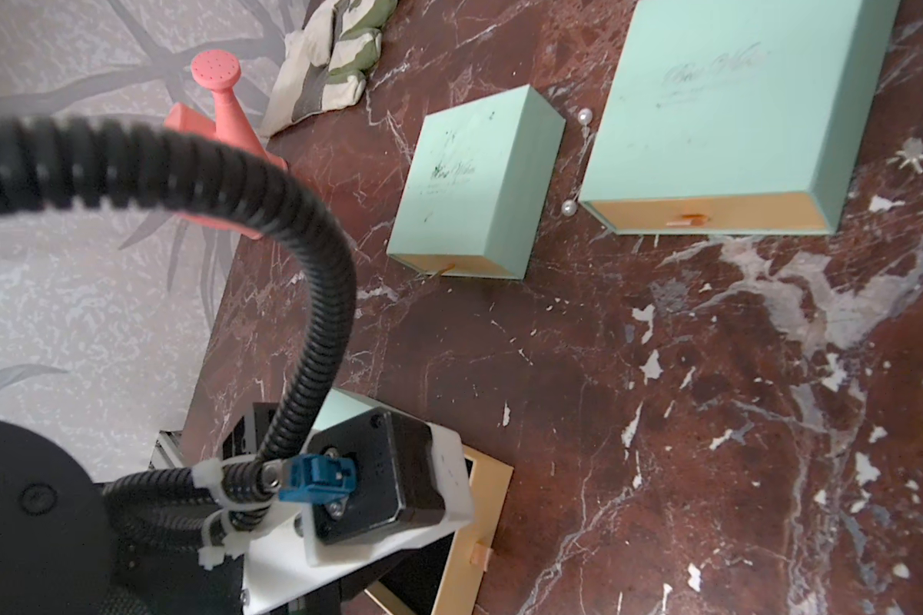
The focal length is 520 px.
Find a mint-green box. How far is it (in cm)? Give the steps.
Pixel: (752, 55)
Edges: (627, 38), (870, 105)
Size in pixels = √((870 - 627)² + (105 - 38)²) = 252 px
Actual size ≈ 9.8 cm
Depth = focal length · actual size / size in pixels = 520 · 9.8 / 252 = 20.2 cm
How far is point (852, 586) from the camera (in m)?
0.166
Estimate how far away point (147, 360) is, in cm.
70.8
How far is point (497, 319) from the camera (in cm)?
30.7
